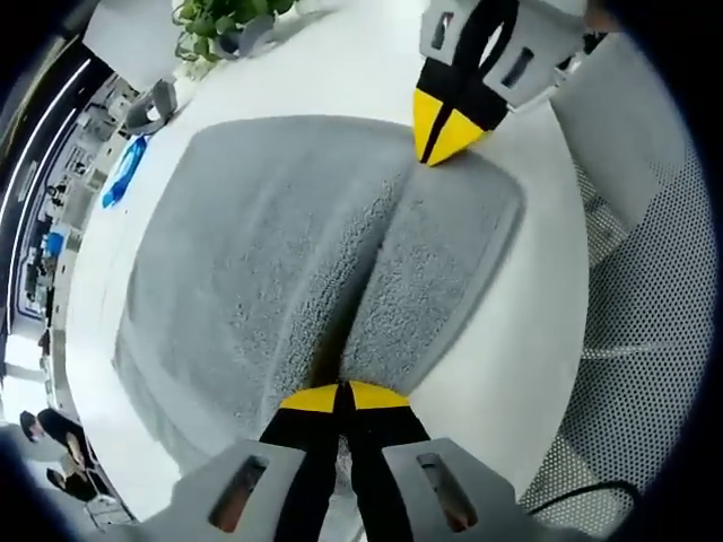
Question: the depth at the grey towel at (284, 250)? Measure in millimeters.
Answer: 147 mm

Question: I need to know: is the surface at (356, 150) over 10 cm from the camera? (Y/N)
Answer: Y

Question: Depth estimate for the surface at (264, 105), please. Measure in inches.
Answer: 8.4 in

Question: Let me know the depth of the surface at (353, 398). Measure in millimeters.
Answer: 89 mm

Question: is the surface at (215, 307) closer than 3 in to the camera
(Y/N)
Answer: N

